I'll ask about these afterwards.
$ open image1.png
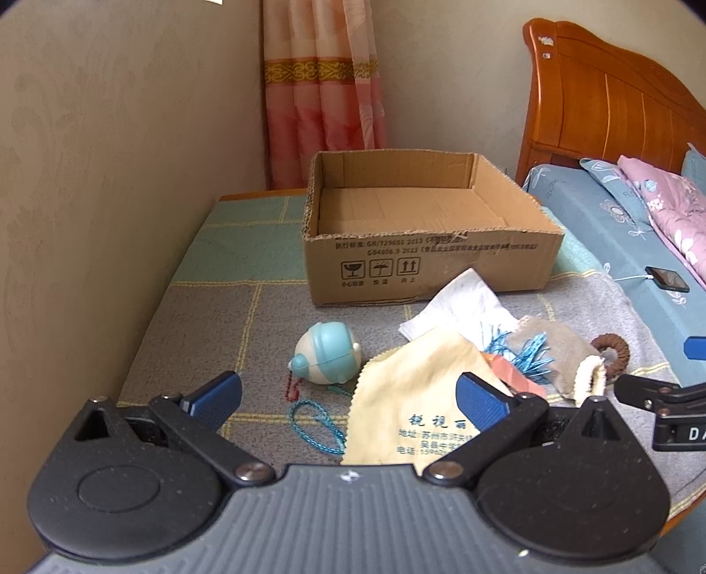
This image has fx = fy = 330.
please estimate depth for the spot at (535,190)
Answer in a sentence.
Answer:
The camera's distance to the spot at (535,190) comes out to 39.9 inches.
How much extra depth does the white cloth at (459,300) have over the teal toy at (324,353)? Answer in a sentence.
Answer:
The white cloth at (459,300) is more remote from the camera than the teal toy at (324,353) by 2.9 inches.
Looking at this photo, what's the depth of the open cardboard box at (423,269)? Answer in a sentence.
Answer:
The distance from the camera to the open cardboard box at (423,269) is 11.2 inches.
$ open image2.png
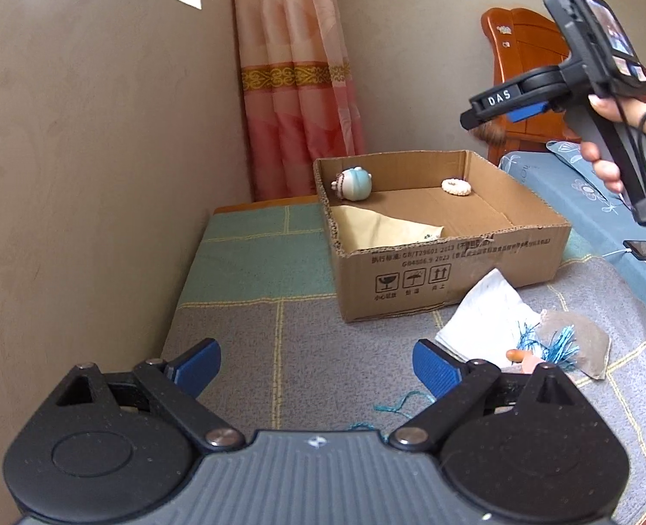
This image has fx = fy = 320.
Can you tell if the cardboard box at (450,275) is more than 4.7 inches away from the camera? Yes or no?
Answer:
yes
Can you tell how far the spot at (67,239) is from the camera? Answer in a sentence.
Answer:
The camera's distance to the spot at (67,239) comes out to 6.7 inches.
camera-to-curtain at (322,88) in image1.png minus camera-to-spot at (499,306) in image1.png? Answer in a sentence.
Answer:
The difference in camera distance, the curtain at (322,88) in image1.png minus the spot at (499,306) in image1.png, is 16.5 inches.
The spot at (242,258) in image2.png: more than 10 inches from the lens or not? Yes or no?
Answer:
yes
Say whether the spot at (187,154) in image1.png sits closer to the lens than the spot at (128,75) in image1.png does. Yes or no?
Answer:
no
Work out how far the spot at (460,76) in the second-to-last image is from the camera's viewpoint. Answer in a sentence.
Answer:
The camera sees the spot at (460,76) in the second-to-last image at a depth of 39.1 inches.
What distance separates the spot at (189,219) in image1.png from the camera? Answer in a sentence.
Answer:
In camera coordinates, the spot at (189,219) in image1.png has a depth of 16.1 inches.
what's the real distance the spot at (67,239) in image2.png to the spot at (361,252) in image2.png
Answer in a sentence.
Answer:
As the crow flies, the spot at (67,239) in image2.png to the spot at (361,252) in image2.png is 8.6 inches.
